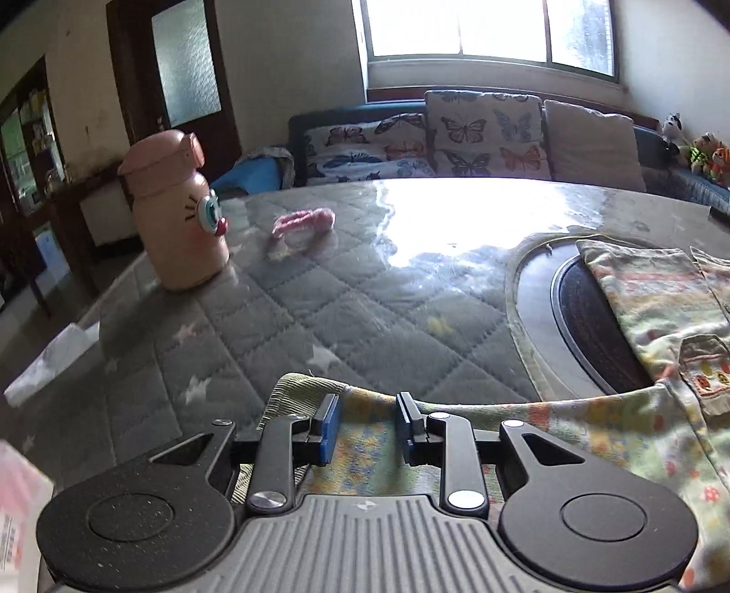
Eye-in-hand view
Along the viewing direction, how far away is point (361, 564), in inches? Approx. 1.6 in.
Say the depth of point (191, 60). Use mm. Approx. 1614 mm.
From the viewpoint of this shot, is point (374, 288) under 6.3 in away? No.
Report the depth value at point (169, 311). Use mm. Approx. 284 mm.
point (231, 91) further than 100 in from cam No.
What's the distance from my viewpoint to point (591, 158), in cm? Approx. 135.9 cm.
